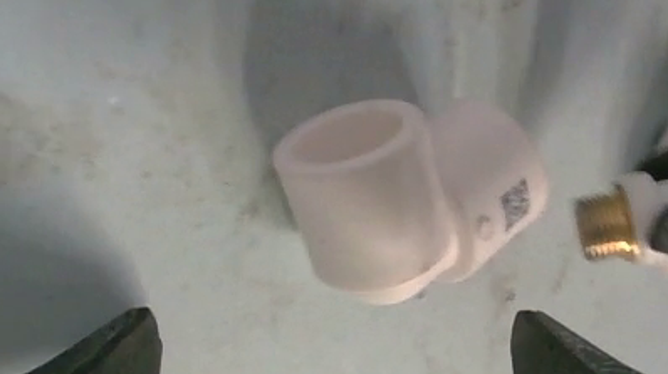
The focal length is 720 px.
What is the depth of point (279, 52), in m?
0.157
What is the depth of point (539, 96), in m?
0.230
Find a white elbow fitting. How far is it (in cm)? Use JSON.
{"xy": [417, 188], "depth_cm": 14.9}
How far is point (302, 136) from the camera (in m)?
0.158
